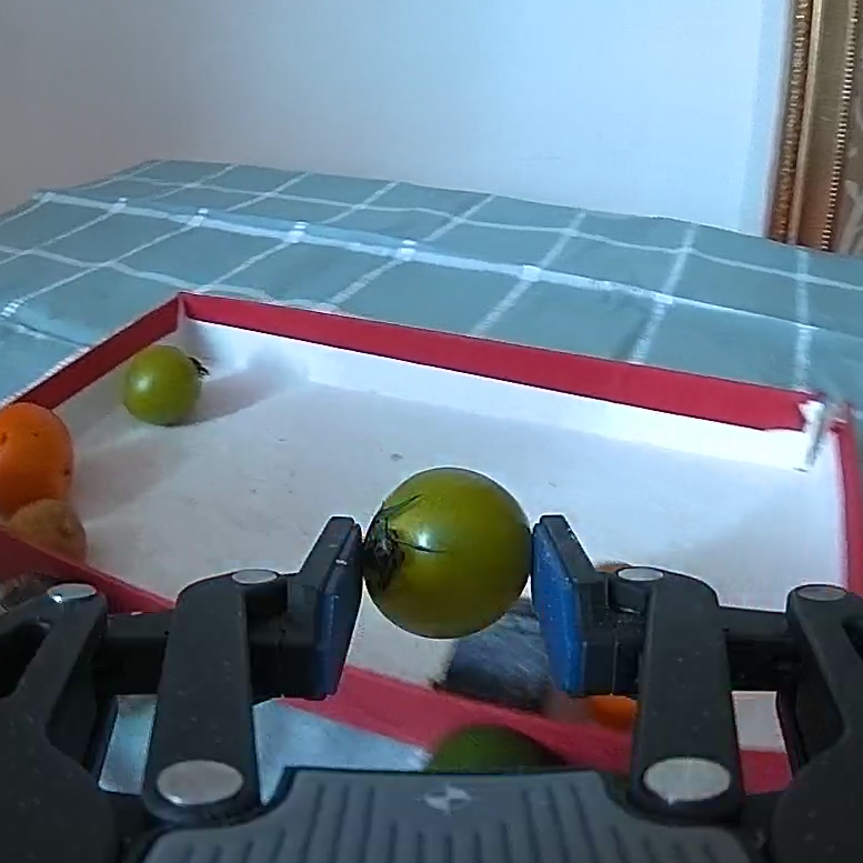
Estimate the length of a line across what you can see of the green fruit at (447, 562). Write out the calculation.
Real size ≈ 2.8 cm
Opposite edges: (447, 468), (447, 638)
Apparent size = 638 − 468 = 170 px
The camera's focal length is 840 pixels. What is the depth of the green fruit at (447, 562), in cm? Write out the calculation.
Depth = focal length × real size / apparent size = 840 × 2.8 / 170 = 13.8 cm
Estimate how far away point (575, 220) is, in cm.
64.9
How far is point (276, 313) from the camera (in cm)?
39.5
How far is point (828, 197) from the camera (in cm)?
79.7
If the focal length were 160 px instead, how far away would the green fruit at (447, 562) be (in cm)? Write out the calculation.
Depth = focal length × real size / apparent size = 160 × 2.8 / 170 = 2.6 cm
